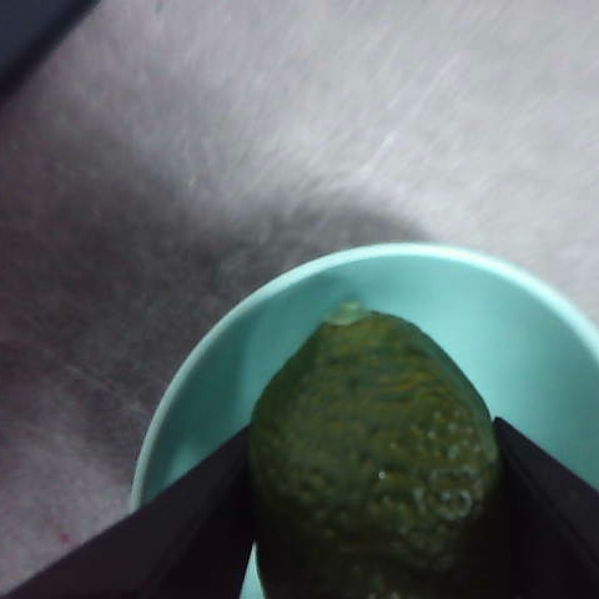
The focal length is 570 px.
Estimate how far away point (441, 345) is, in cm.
17.7
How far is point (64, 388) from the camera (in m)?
0.166
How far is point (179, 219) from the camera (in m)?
0.177
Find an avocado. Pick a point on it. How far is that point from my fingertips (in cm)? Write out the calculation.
Where the fingertips would meet: pixel (384, 436), depth ~ 12.3 cm
Avocado: pixel (374, 464), depth ~ 8.3 cm
Ahead = object depth - fingertip depth = 8.3 - 12.3 = -4.0 cm
Right of the fingertips ~ -0.2 cm
Down from the fingertips ~ -0.6 cm
Total distance = sqrt(ahead**2 + right**2 + down**2) = sqrt((-4.0)**2 + (-0.2)**2 + (-0.6)**2) = 4.0 cm
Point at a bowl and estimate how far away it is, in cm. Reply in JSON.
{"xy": [547, 373], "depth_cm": 16.0}
